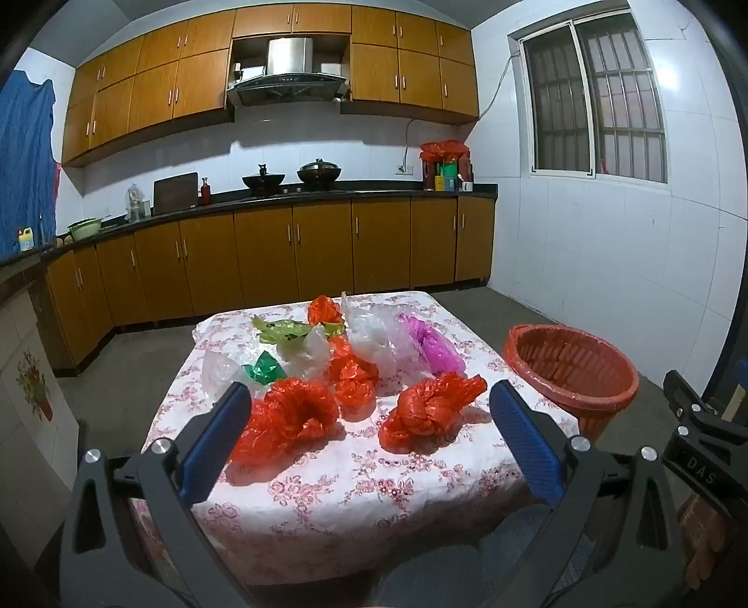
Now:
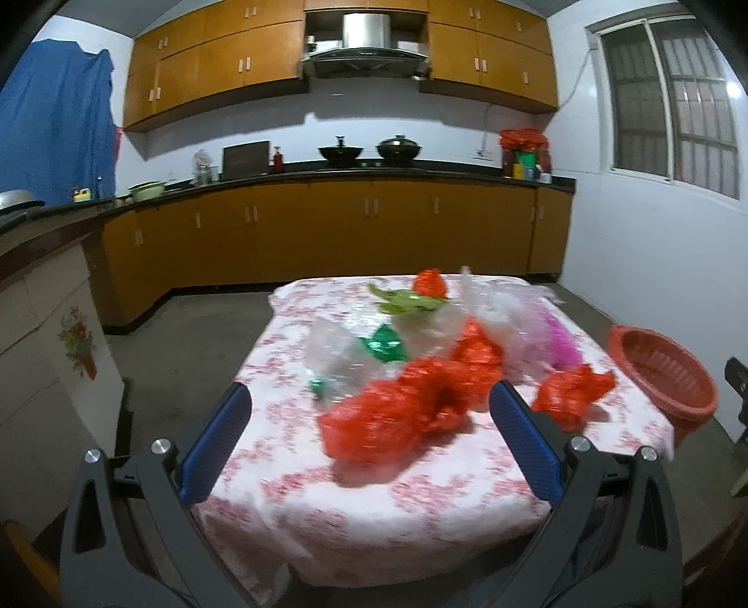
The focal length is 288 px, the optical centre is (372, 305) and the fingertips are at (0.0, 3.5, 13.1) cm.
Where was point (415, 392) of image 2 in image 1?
[277, 407]
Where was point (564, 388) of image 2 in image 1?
[423, 396]
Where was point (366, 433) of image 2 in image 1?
[240, 441]
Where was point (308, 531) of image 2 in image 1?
[214, 523]
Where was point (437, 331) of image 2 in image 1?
[308, 355]
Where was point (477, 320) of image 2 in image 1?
[348, 341]
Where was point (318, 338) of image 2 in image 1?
[210, 368]
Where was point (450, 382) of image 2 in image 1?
[309, 397]
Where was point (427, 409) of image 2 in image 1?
[292, 420]
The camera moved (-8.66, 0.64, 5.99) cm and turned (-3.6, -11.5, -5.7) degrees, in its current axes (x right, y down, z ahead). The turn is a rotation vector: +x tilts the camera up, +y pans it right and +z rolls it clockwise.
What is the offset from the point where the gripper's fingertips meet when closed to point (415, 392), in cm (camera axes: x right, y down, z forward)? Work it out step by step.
In image 1: (277, 407)
Lens distortion: too large to triangulate
Depth by eye ≈ 23.8 cm
Right of the camera ≈ 3.7 cm
Down from the camera ≈ 7.5 cm
From the fingertips = (right, down, depth) - fingertips = (3.7, 7.5, 23.8) - (0.0, 3.5, 13.1) = (3.7, 4.0, 10.7) cm
Would the fingertips close on that exact spot? no
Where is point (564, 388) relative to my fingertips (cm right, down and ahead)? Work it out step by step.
In image 1: (423, 396)
Lens distortion: too large to triangulate
Depth by eye ≈ 23.4 cm
Right of the camera ≈ 19.4 cm
Down from the camera ≈ 8.4 cm
From the fingertips = (right, down, depth) - fingertips = (19.4, 8.4, 23.4) - (0.0, 3.5, 13.1) = (19.4, 4.9, 10.3) cm
Would the fingertips close on that exact spot? no
